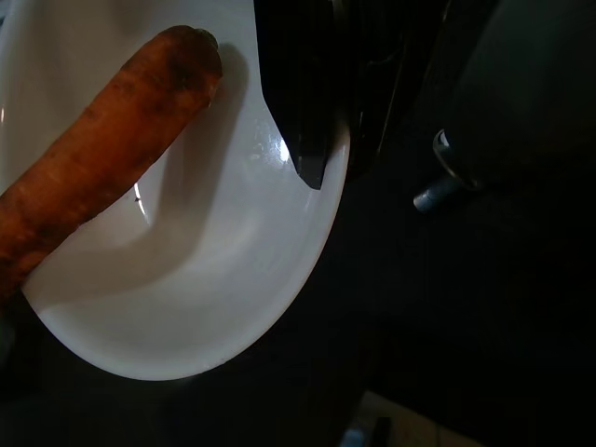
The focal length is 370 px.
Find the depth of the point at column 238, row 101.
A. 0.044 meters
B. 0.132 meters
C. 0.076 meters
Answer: B
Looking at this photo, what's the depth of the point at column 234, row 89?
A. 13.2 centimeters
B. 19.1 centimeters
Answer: A
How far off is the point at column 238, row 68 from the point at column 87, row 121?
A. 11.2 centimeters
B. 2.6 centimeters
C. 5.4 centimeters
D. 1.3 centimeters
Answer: C
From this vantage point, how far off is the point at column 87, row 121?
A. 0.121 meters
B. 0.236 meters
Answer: A
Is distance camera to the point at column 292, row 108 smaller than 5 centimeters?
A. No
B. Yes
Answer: A
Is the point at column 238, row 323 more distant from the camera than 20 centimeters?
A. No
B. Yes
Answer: A
